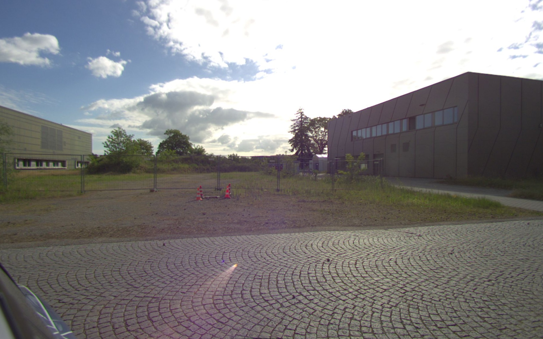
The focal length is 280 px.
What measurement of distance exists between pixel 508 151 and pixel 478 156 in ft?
11.4

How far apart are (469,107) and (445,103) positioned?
8.70 feet

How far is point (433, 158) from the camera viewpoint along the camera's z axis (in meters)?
30.2

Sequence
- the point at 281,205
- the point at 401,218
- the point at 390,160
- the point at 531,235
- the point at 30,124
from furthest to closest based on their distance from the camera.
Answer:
1. the point at 30,124
2. the point at 390,160
3. the point at 281,205
4. the point at 401,218
5. the point at 531,235

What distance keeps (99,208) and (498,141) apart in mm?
33282

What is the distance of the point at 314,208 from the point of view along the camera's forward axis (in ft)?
32.6

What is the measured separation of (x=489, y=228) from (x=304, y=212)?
4.88m

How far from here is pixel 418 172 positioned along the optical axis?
32.4m

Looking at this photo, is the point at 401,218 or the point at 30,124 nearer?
the point at 401,218

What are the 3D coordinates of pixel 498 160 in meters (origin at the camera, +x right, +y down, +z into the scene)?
(22.26, -0.81, 27.14)

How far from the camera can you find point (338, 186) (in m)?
19.3

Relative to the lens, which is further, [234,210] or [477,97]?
[477,97]

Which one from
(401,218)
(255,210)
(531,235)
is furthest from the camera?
(255,210)

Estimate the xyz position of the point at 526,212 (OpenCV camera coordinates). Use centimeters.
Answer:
(903, 150, 983)

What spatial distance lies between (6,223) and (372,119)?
40.7 meters

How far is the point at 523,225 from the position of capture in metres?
7.34

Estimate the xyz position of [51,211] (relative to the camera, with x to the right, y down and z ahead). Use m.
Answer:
(-7.30, 1.40, 9.54)

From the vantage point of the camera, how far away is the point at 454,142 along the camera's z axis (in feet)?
90.8

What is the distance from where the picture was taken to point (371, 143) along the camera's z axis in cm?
4140

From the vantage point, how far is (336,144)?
170 ft

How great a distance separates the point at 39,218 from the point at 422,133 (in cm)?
3410

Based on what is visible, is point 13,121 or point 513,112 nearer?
point 513,112

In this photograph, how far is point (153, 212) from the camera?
9132mm
